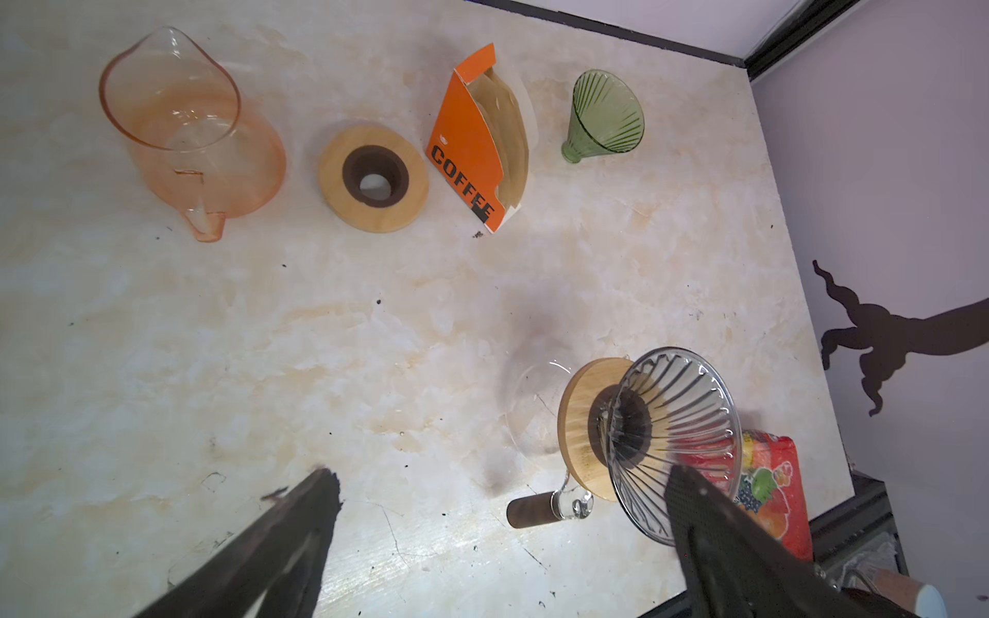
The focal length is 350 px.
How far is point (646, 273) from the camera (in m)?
0.467
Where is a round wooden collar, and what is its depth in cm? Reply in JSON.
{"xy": [592, 387], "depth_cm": 26.6}
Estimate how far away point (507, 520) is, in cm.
34.4
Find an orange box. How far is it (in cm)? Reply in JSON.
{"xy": [465, 155], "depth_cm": 33.6}
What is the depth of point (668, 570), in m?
0.399
